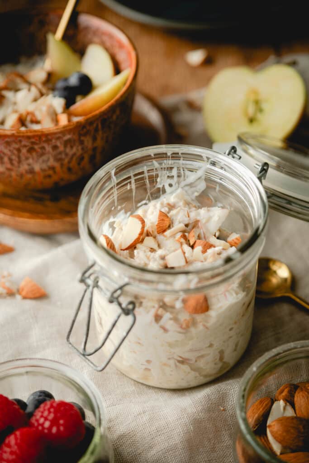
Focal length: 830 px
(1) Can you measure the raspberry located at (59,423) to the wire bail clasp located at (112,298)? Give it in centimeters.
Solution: approx. 6.1 centimeters
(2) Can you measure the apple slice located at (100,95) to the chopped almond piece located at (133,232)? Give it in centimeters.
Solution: approx. 12.4 centimeters
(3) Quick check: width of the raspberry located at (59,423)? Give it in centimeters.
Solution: approx. 2.0 centimeters
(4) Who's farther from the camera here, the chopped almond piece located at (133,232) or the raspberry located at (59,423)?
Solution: the chopped almond piece
